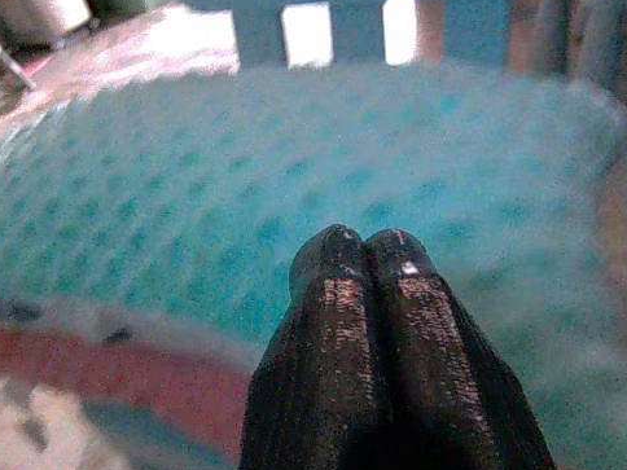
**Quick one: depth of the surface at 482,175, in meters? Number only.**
0.182

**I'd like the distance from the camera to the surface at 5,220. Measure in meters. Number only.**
0.289

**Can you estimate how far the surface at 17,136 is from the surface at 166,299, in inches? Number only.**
8.8

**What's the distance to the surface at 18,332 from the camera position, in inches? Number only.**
12.3

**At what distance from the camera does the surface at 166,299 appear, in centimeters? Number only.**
21.1

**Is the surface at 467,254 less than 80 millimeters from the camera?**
no

